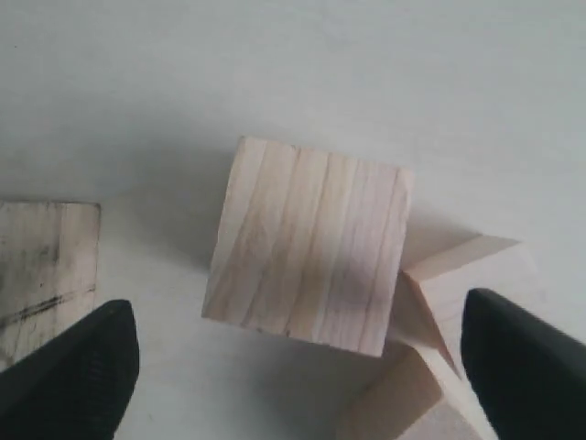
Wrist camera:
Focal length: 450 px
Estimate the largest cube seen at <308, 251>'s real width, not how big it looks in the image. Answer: 5.8 cm
